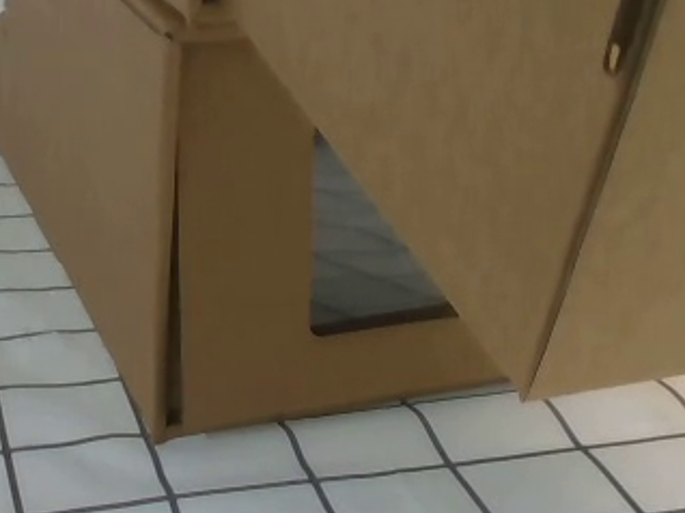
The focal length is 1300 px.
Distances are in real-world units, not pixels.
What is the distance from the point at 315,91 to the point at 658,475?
0.197m

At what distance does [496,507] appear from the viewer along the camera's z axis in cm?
42.2

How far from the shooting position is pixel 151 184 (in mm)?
410

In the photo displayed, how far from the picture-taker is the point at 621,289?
0.245m

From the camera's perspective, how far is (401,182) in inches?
11.53

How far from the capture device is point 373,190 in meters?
0.306

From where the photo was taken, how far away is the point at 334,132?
0.323m

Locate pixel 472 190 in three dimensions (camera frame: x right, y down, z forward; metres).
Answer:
(0.025, -0.013, 0.265)

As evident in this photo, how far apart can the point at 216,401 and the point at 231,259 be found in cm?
5.4

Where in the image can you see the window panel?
(440, 87)

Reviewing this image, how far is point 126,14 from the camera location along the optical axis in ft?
1.377

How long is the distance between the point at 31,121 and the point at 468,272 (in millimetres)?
358

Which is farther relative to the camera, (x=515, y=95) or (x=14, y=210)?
(x=14, y=210)

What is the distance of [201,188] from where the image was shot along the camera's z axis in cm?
40.6

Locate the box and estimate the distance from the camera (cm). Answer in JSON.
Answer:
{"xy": [87, 147], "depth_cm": 48.6}

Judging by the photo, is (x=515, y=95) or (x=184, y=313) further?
(x=184, y=313)

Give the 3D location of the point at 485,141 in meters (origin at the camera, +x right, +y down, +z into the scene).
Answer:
(0.027, -0.022, 0.258)

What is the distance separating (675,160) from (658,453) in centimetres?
24.8
